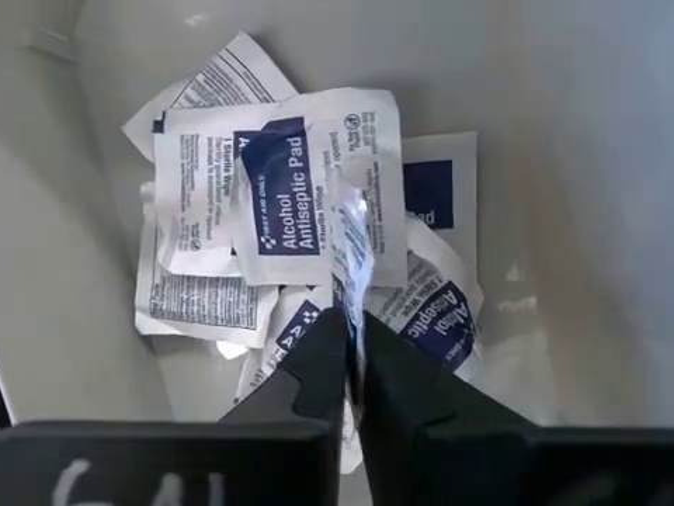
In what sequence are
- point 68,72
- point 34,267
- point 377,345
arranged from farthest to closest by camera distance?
1. point 68,72
2. point 34,267
3. point 377,345

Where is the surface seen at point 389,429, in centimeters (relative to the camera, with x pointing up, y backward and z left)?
(-2.8, -7.2, -0.8)

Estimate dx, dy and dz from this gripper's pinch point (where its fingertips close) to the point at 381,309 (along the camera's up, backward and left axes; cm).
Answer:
(0.5, -1.5, -0.9)

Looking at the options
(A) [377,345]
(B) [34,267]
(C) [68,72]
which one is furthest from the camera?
(C) [68,72]

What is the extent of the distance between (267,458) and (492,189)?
11.3cm

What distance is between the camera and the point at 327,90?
12.5cm

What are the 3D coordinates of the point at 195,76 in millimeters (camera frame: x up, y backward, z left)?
(54, -137, 43)

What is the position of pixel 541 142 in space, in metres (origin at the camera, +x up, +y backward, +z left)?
(0.030, -0.128, -0.056)

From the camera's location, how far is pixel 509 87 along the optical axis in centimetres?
12.7

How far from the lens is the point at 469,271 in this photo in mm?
133

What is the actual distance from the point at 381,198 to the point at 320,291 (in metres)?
0.033

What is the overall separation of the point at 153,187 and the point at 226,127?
0.107 feet

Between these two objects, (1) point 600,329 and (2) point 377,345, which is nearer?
(2) point 377,345

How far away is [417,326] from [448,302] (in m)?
0.011

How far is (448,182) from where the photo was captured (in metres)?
0.130

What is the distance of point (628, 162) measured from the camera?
0.125 meters

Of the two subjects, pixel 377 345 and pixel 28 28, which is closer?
pixel 377 345

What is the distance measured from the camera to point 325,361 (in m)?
0.077

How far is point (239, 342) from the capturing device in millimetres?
143

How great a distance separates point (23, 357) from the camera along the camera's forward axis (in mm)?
107

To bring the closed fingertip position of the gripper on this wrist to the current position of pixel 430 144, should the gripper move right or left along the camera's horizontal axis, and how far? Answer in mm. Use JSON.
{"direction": "right", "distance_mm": 23}

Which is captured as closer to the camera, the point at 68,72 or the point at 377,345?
the point at 377,345

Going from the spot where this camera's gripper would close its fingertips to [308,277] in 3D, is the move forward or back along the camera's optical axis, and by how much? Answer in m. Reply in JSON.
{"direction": "forward", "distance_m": 0.022}

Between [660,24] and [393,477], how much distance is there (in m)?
0.128

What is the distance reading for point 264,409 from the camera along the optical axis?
0.198ft

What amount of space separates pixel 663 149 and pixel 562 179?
0.082 feet

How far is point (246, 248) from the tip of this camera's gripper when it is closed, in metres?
0.046
